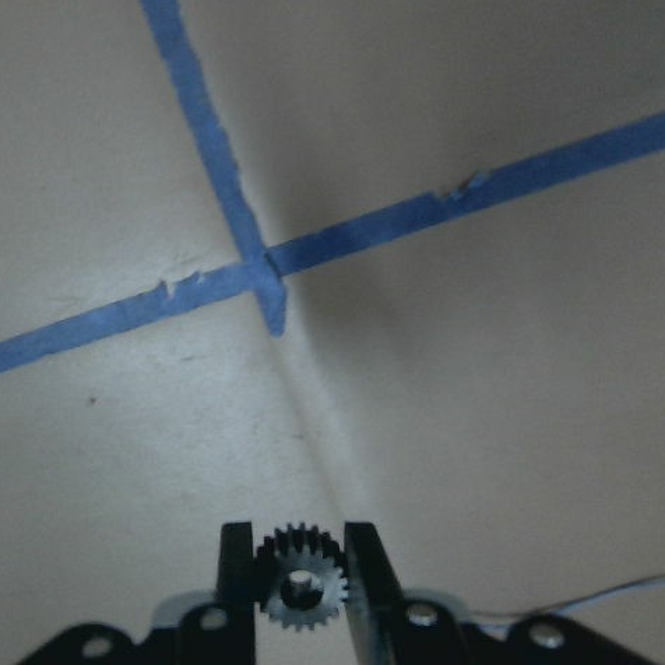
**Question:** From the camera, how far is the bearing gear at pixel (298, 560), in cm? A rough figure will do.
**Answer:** 14

